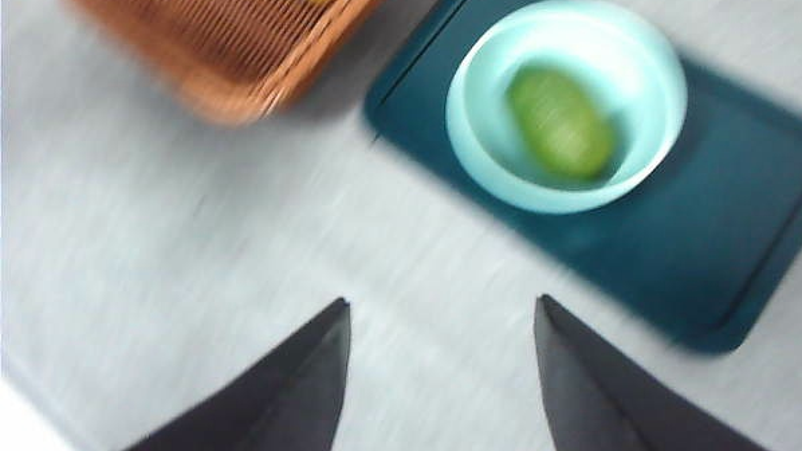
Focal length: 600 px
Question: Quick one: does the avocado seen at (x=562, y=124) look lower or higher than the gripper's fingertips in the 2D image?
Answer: higher

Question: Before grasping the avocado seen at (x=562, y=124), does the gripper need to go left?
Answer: no

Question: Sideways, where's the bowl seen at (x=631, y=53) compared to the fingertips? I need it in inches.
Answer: 4.2 right

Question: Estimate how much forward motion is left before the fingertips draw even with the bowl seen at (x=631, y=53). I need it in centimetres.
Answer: 23.8

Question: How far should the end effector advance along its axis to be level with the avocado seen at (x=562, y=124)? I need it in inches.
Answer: 8.2

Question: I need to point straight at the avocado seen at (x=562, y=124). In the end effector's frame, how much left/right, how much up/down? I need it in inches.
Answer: 2.6 right / 0.9 down

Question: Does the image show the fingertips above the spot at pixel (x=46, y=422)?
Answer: yes

